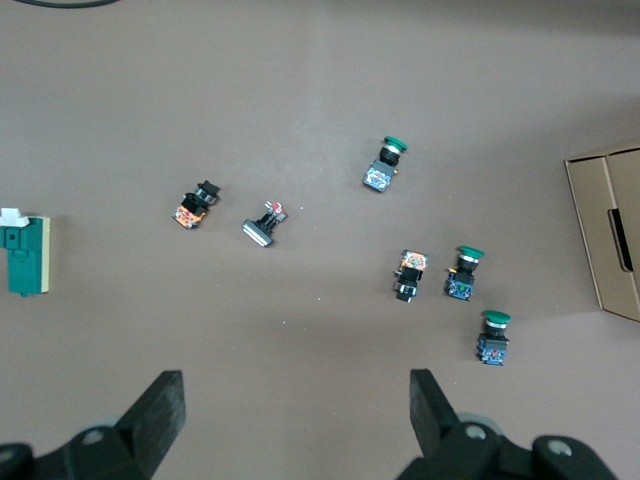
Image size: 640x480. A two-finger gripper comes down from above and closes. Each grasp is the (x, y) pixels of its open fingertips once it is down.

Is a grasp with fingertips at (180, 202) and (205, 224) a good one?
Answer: Yes

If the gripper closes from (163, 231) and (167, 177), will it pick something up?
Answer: No

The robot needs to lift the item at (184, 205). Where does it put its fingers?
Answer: [[173, 196], [225, 211]]

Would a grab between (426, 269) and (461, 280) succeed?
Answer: No

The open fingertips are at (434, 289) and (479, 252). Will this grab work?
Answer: No

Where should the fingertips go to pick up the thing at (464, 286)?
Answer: [[442, 265], [477, 276]]

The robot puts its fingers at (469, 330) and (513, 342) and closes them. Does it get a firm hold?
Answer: Yes

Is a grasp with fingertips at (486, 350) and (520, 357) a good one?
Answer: No

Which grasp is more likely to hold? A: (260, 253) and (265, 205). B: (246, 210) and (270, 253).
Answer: B

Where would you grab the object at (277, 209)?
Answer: [[256, 212], [278, 244]]

